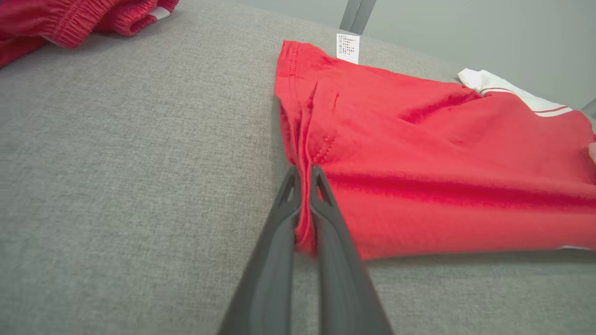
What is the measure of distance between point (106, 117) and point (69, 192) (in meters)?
0.054

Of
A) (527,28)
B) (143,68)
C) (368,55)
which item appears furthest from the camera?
(527,28)

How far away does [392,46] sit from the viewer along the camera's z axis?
0.337 metres

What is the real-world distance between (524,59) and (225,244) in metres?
1.020

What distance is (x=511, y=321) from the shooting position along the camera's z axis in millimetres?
126

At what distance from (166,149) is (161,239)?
5.5 centimetres

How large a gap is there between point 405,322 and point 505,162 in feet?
0.511

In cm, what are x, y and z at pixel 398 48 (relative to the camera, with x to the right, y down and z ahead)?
(15.3, -16.8, 33.7)

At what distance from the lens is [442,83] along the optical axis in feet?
0.821

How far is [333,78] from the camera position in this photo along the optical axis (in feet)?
0.715

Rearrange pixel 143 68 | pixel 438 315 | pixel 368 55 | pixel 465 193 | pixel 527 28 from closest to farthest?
pixel 438 315, pixel 465 193, pixel 143 68, pixel 368 55, pixel 527 28

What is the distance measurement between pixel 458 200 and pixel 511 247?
4.3cm

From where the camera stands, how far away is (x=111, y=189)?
0.119 m

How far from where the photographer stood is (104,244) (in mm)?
106

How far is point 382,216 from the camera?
12.4 cm

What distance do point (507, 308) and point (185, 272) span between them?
186mm

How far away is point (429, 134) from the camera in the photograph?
0.573 ft

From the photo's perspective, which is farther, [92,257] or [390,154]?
[390,154]

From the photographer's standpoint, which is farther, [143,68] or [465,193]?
[143,68]

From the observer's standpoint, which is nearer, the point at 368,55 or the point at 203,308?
the point at 203,308

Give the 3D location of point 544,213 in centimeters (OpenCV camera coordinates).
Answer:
(17.3, 3.7, 14.9)

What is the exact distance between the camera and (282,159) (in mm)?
152

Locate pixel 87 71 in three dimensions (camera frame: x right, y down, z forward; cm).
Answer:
(-15.8, -6.8, 16.5)
